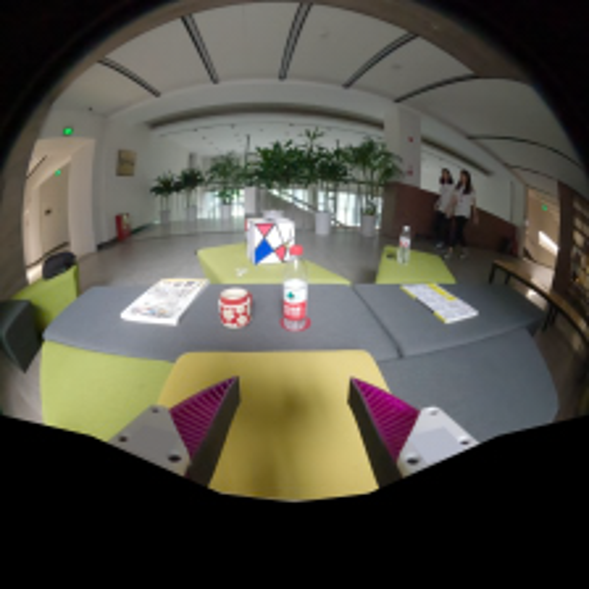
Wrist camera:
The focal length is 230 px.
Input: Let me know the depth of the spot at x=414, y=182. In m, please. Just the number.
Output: 3.89
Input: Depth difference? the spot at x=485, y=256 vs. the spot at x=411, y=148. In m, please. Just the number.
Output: 0.66
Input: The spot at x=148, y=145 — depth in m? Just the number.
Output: 4.26
